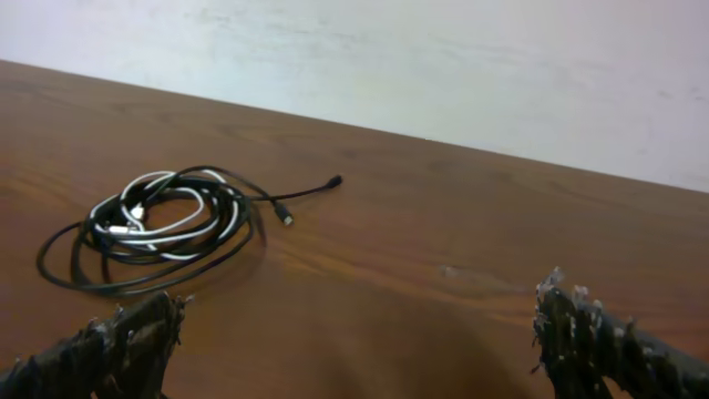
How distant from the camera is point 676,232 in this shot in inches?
17.16

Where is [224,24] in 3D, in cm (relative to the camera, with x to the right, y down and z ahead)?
(-20.7, -28.3, 58.4)

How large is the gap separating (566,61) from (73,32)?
0.84 meters

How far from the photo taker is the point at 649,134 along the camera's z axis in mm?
520

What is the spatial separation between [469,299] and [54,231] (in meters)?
0.40

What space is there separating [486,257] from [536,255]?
58mm

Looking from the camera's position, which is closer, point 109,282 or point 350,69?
point 109,282

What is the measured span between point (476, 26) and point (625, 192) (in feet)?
1.04

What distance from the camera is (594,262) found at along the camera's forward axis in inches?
14.73

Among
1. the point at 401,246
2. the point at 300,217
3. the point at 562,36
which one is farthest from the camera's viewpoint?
the point at 562,36

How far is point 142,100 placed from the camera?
0.63m

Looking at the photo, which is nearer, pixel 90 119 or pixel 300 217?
pixel 300 217

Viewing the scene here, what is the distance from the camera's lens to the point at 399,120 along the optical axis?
59.8 cm

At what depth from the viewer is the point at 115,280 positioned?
0.984 ft

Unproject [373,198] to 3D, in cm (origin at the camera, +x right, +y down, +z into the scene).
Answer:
(2.7, 0.1, 43.7)

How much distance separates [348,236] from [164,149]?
0.30 metres

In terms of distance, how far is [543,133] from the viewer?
55.4 centimetres

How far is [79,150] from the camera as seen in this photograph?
0.47m

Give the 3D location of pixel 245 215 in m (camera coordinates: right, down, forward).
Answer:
(-0.110, 0.018, 0.373)

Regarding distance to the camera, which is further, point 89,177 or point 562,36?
point 562,36

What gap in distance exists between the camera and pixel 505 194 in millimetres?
472

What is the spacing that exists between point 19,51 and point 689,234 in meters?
1.16

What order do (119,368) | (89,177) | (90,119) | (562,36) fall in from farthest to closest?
(90,119), (562,36), (89,177), (119,368)
